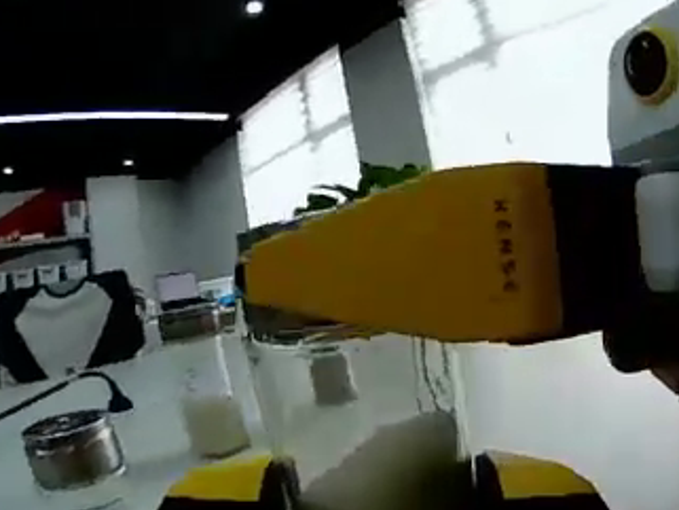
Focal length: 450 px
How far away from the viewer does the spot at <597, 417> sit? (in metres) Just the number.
0.24

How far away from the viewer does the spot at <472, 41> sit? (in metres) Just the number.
2.43

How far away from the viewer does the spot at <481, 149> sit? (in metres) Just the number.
2.50

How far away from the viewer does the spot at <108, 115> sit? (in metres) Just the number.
3.35

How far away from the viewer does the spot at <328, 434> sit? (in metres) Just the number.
0.08

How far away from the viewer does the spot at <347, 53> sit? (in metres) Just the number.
3.19

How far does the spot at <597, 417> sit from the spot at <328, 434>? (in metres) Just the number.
0.24

